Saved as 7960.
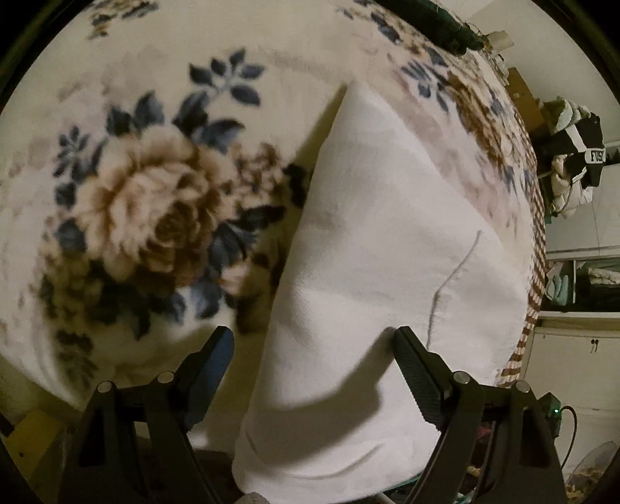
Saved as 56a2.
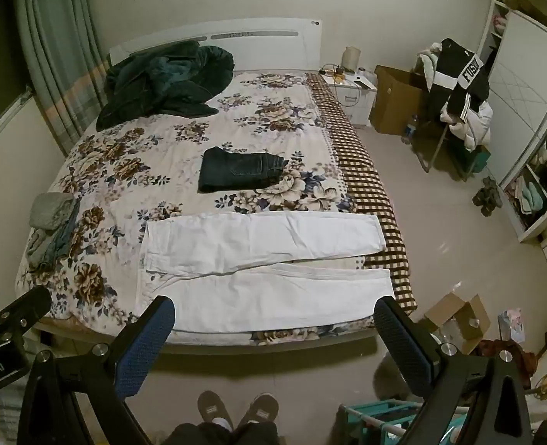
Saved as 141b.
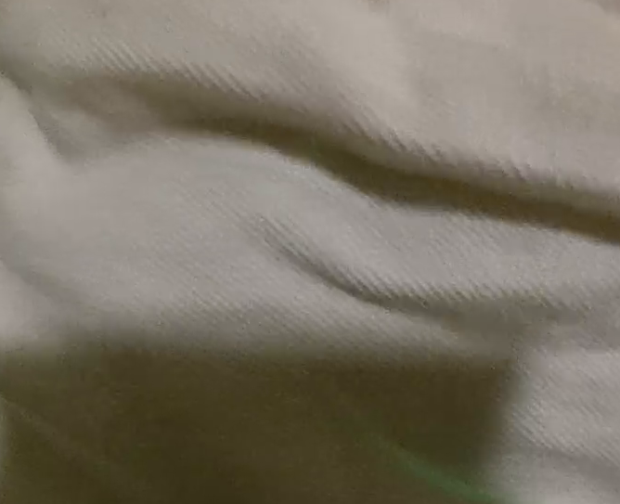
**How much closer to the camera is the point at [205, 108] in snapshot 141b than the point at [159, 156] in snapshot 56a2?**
855 mm

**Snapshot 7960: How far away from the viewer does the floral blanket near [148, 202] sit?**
98 mm

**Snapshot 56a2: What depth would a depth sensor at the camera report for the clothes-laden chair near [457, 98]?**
1110 mm

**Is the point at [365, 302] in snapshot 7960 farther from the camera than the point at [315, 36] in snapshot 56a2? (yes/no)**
no

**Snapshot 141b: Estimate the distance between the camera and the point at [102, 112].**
92 mm

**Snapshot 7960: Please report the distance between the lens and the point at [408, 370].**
96 mm

